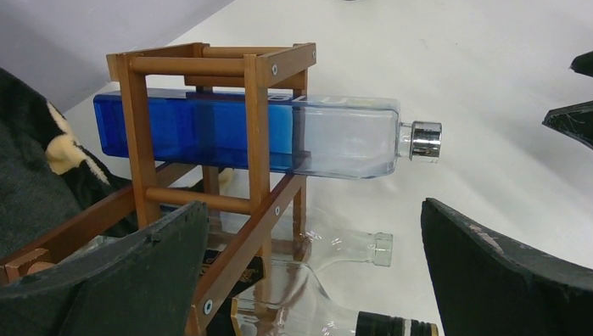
Prompt: Is the point at 305,55 nearer to the point the photo was taken from than the point at 566,270? Return a boolean.
Response: false

Prompt: How much farther away does the point at 366,90 sit than the point at 156,181? A rough figure will do.
Response: 178 mm

Prompt: Is the separation between the point at 406,111 and the camera under 1000 mm? Return a boolean.
Response: true

Prompt: Between the point at 156,181 and the point at 366,90, how far is it? A rough figure will do.
Response: 303 mm

Prompt: If I'm looking through this camera, how far away is the point at 117,160? A rough figure will do.
Response: 539 mm

Prompt: Quick one: depth of the point at 495,84? A rough figure will do.
Response: 456 mm

